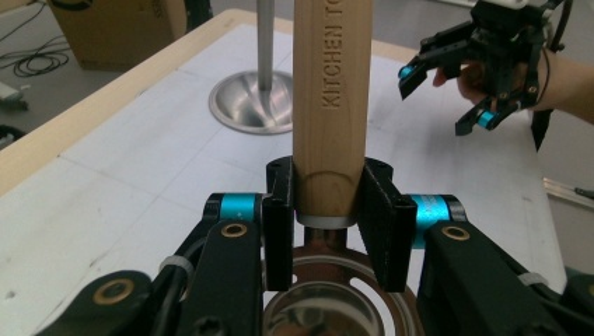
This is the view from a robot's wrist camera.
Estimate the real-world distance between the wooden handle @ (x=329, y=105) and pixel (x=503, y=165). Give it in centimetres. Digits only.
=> 36.5
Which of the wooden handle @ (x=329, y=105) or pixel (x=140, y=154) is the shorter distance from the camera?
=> wooden handle @ (x=329, y=105)
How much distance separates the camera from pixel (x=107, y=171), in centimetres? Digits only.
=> 31.1
